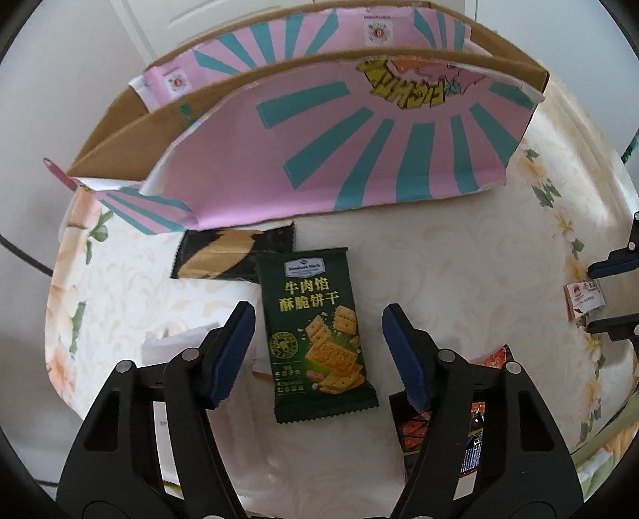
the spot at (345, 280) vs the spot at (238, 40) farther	The spot at (238, 40).
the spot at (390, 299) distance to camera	131 mm.
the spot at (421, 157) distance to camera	123 mm.
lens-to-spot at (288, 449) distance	100 mm.
